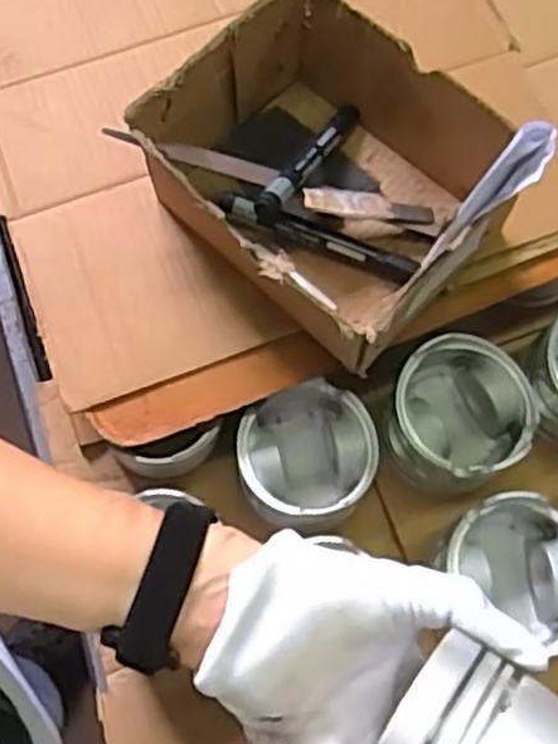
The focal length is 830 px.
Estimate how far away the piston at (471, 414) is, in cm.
57.7
